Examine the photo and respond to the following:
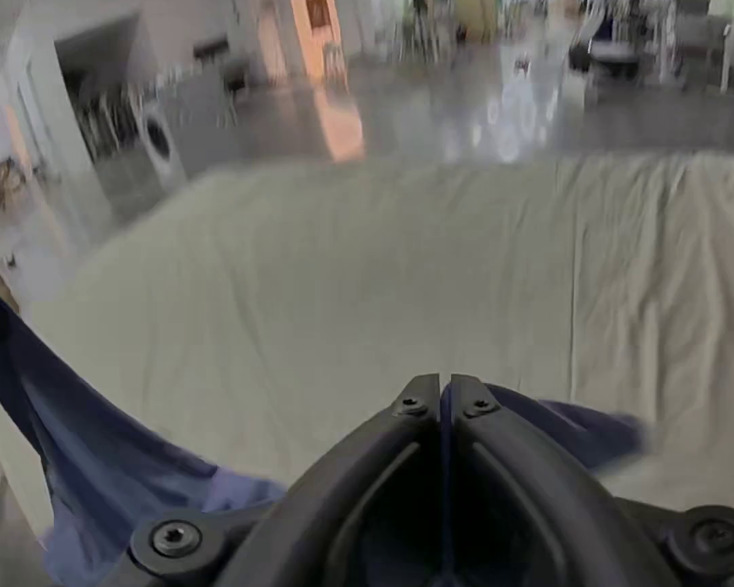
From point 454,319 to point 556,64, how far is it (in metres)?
4.898

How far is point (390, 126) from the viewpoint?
124.07 inches

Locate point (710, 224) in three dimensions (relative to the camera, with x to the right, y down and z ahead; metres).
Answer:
(0.595, -0.094, 0.482)

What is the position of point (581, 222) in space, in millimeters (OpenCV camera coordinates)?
(385, -119, 612)

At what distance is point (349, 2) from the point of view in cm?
569.9

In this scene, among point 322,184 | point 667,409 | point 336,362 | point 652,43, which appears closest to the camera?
point 667,409

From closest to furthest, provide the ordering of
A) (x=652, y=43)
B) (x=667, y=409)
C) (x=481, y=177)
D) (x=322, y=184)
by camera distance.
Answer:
1. (x=667, y=409)
2. (x=481, y=177)
3. (x=322, y=184)
4. (x=652, y=43)

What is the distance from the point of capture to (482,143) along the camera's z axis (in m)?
2.303

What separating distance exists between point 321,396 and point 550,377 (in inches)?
11.30

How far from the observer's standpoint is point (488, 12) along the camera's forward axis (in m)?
5.282

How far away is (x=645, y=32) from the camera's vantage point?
9.293 feet

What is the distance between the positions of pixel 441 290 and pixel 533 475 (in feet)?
1.759

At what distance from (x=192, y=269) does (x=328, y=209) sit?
36.0 centimetres

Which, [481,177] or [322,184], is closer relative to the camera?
[481,177]

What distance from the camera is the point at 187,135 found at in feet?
8.154

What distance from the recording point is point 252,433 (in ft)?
1.589

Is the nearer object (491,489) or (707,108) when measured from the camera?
(491,489)

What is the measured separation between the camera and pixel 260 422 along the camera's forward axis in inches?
19.53

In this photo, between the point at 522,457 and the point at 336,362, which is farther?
the point at 336,362

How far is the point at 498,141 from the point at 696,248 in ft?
6.797

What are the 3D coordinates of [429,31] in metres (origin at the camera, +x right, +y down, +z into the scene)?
(0.851, -4.101, 5.063)

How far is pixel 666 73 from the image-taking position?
2.630 m

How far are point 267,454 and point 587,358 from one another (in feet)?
1.331
